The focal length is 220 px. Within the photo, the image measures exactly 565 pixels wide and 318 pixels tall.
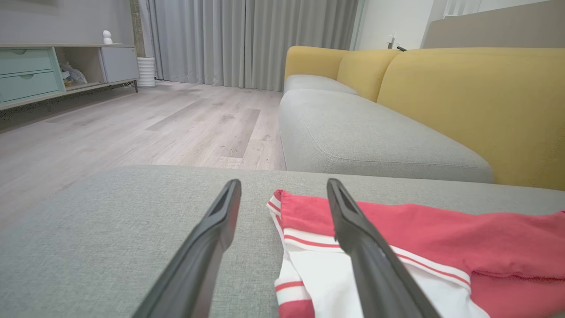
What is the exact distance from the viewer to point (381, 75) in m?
1.504

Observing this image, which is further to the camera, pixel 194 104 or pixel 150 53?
pixel 150 53

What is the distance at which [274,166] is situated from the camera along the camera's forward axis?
1179 millimetres

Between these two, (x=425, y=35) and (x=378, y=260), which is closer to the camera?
(x=378, y=260)

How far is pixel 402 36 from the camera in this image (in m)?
1.816

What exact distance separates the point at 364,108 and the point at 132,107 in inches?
78.45

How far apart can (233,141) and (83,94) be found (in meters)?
1.986

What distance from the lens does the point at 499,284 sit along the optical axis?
0.173 m

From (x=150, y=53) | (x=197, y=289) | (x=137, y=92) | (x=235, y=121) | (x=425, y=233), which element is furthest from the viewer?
(x=150, y=53)

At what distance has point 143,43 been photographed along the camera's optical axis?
8.587 feet

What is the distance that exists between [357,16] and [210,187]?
3.679m

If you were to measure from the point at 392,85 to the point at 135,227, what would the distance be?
150.8 centimetres

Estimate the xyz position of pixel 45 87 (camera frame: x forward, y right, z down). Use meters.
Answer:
(1.415, -1.659, -0.568)

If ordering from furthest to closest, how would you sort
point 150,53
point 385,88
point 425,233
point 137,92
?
1. point 150,53
2. point 137,92
3. point 385,88
4. point 425,233

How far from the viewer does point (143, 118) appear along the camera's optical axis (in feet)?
5.463

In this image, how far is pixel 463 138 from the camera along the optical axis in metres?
0.771

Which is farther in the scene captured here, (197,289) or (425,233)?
(425,233)

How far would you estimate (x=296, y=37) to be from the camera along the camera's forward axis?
10.456ft

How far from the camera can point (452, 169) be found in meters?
0.573

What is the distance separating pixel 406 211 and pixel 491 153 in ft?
2.246

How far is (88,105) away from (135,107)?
40.8 centimetres

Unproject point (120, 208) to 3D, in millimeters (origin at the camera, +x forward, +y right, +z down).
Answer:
(251, -193, 48)

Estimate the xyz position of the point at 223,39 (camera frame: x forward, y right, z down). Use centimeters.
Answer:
(317.6, -87.6, -192.1)
